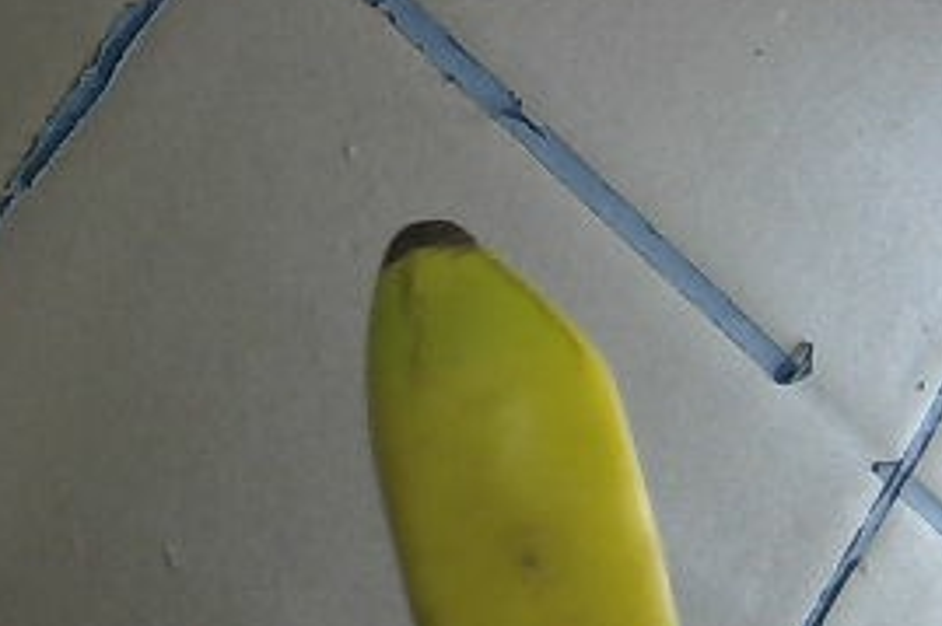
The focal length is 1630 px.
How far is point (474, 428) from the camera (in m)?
0.19
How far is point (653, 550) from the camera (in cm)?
19.2
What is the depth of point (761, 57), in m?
0.55
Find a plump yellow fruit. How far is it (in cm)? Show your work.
Position in the image: (495, 417)
Opposite edges: (419, 624), (665, 569)
Size in the image = sqrt((665 - 419)^2 + (624 - 569)^2) = 252 px
Actual size: about 2.9 cm
Depth = focal length * actual size / size in the image = 1630 * 2.9 / 252 = 18.8 cm
